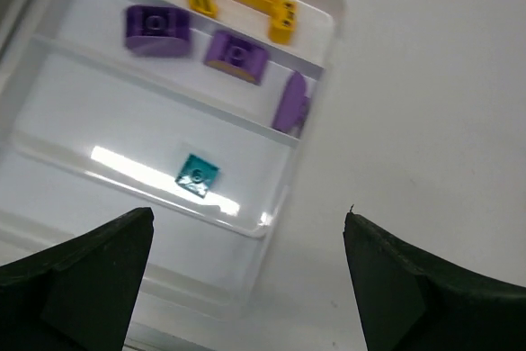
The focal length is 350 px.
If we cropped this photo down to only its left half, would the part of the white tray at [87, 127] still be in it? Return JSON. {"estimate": "yes"}
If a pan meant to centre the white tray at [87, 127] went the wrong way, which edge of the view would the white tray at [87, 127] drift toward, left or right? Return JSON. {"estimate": "left"}
